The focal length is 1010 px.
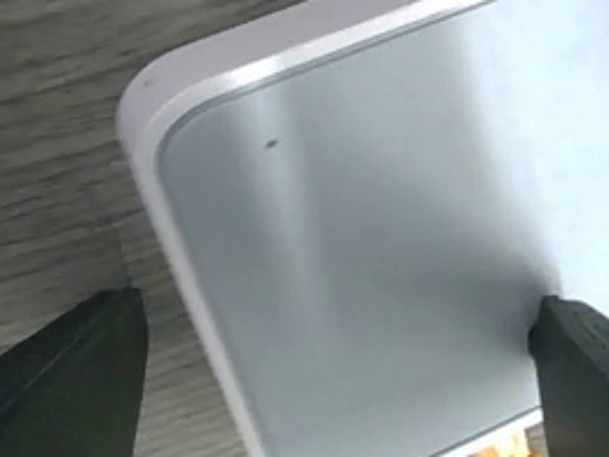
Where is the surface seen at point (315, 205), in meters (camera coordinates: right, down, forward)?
(0.002, -0.003, 0.132)

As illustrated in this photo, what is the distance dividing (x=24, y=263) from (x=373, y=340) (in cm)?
5.2

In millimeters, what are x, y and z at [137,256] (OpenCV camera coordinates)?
(-25, 4, 153)

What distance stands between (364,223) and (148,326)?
4.2cm

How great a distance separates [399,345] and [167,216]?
3.9 cm

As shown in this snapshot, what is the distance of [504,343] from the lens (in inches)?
5.84

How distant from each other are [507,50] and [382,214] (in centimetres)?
2.7

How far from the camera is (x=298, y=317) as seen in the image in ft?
0.452

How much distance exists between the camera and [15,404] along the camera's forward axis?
10.1 centimetres

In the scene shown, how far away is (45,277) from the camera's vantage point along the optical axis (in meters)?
0.150

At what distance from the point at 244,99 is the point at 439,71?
0.026 m

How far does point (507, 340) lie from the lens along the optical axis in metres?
0.148

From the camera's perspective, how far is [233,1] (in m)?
0.143

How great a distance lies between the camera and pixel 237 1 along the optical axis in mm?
144

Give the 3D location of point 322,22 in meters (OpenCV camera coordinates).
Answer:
(0.002, -0.027, 0.130)

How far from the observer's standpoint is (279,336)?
0.138 metres

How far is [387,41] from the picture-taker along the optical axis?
0.127m

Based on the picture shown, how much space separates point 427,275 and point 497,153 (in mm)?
19
